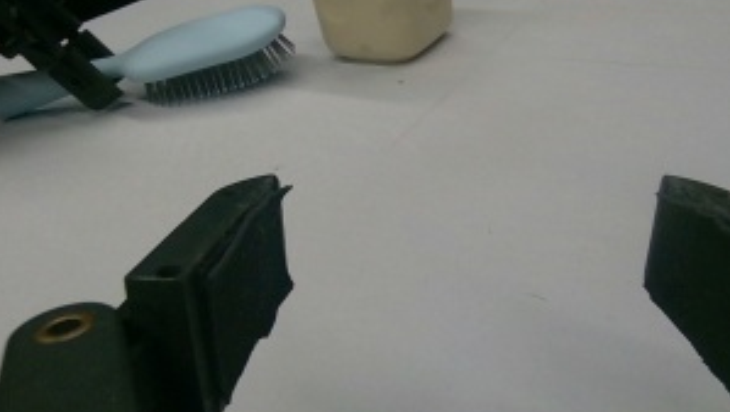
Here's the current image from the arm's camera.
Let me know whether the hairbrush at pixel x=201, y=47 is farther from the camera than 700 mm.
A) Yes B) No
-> B
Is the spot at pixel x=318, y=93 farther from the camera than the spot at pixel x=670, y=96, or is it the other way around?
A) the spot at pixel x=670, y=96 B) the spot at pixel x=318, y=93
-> B
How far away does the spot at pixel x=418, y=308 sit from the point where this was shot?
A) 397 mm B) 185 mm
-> B
